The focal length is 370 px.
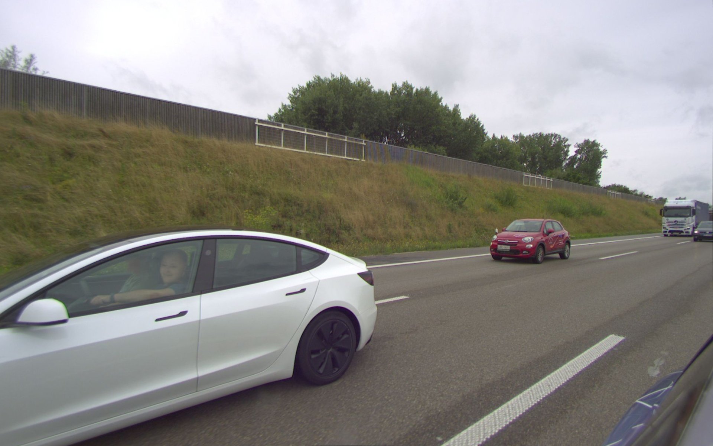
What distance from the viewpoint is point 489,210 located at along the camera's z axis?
35.1m

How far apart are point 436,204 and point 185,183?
19626 millimetres

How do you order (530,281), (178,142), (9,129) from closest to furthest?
(530,281) < (9,129) < (178,142)

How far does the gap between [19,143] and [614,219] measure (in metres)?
68.2

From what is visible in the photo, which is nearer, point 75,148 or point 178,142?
point 75,148

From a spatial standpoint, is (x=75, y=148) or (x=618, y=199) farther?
(x=618, y=199)

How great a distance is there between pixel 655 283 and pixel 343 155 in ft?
82.1

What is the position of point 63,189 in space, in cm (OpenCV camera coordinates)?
(-1146, -111, 1463)

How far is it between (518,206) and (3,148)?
41.6 metres

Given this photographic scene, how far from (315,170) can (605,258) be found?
17648mm

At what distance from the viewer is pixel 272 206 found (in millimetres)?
20587

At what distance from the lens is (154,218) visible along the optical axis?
1543 centimetres

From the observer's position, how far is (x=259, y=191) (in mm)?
21208

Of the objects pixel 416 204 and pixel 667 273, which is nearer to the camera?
pixel 667 273

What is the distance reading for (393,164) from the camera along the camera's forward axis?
33.5 metres

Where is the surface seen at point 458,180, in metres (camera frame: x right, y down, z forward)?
(10.99, -3.81, 38.08)

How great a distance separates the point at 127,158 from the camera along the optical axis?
712 inches

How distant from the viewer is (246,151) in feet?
77.6

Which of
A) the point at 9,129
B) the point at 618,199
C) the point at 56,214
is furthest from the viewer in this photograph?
the point at 618,199

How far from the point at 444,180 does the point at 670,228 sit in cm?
2618

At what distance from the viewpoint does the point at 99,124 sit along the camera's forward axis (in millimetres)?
19240

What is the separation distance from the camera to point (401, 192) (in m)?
29.1

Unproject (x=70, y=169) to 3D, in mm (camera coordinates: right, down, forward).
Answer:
(-12219, -2051, 16000)
